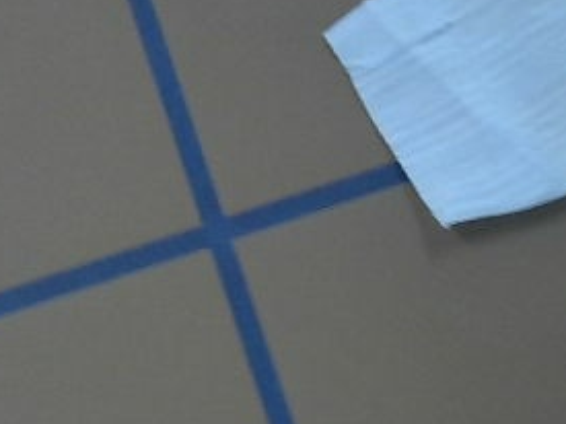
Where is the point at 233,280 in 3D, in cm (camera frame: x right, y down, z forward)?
(-2.0, 2.8, 39.0)

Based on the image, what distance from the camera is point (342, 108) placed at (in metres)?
0.40

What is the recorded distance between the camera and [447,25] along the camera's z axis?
16.03 inches

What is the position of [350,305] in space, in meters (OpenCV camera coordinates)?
(0.028, 0.038, 0.386)

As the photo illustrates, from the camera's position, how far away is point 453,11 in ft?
1.34

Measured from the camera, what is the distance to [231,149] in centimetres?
40.1

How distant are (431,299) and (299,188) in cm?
7.1

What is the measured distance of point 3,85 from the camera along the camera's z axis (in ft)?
1.35

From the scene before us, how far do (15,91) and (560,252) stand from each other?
0.778 feet

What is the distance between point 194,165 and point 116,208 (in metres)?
0.04

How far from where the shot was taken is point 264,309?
38.7 cm

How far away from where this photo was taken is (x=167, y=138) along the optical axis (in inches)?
15.89

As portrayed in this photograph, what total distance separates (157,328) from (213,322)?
0.02 m

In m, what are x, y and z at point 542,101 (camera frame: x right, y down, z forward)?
(0.108, -0.046, 0.398)

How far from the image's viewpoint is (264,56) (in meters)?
0.41

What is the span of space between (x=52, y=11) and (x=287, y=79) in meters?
0.11

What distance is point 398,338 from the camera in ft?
1.26

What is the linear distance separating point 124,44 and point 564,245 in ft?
0.66
